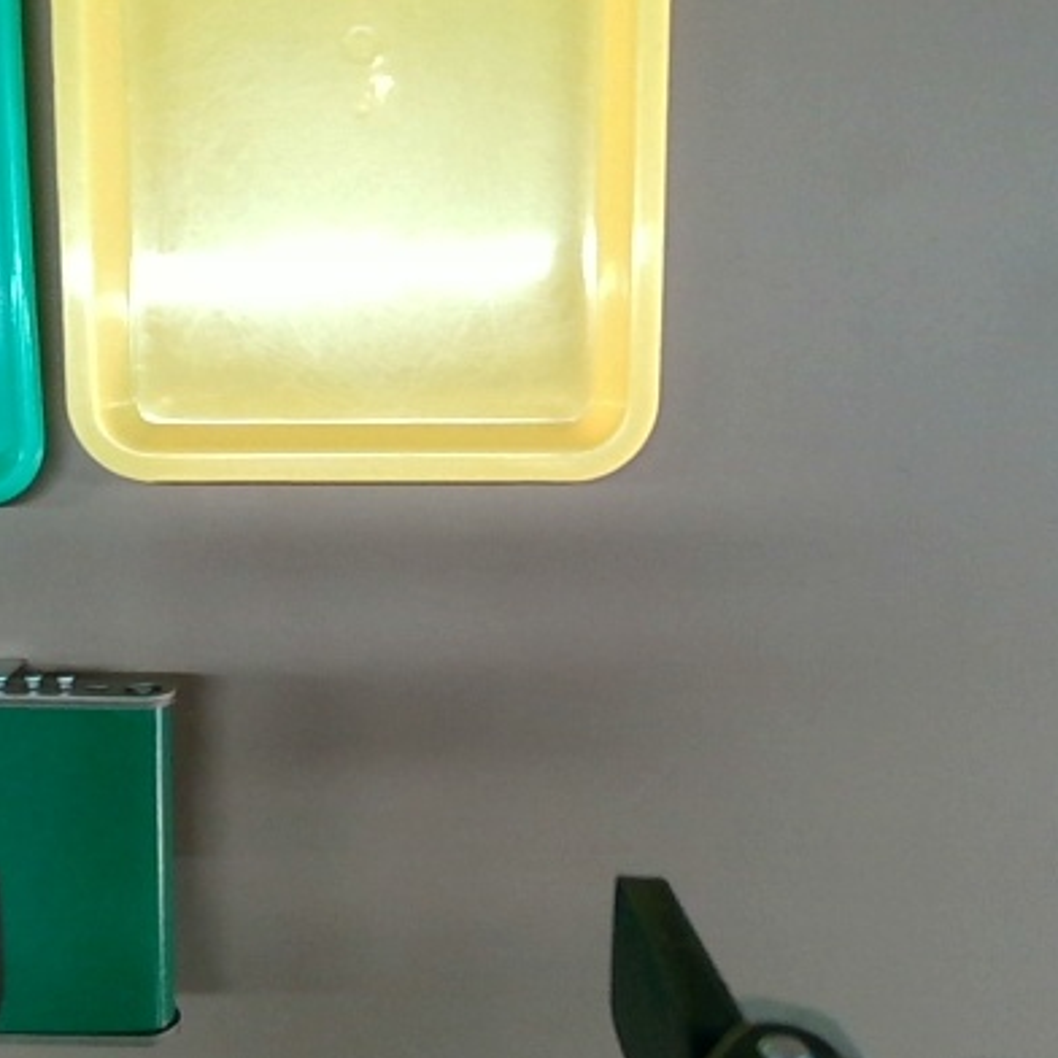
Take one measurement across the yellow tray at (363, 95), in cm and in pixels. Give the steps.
True span ~ 26.5 cm
Edge pixels: (60, 174), (662, 174)
Span in the image = 662 - 60 = 602 px
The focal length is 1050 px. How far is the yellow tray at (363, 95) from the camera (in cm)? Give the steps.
Distance from the camera = focal length * true span / span in the image = 1050 * 26.5 / 602 = 46.2 cm
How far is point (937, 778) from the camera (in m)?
0.52
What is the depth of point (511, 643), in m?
0.51
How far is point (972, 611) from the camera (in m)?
0.50
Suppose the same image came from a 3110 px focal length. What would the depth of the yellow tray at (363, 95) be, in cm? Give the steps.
Distance from the camera = focal length * true span / span in the image = 3110 * 26.5 / 602 = 136.9 cm
